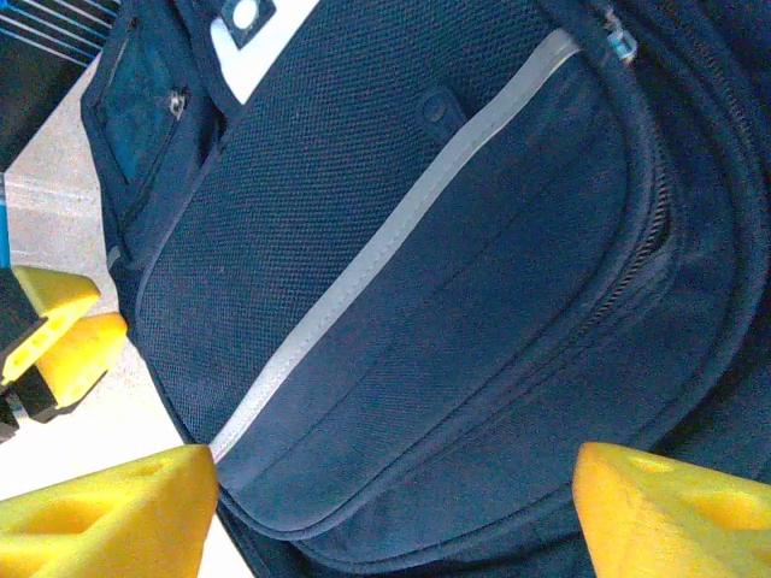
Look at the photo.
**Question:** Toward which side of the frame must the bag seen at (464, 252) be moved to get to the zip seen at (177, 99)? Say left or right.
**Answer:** Left.

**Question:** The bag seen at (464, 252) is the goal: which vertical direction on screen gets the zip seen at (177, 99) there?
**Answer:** Down.

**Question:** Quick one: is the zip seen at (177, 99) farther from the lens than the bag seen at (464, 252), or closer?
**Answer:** Farther.

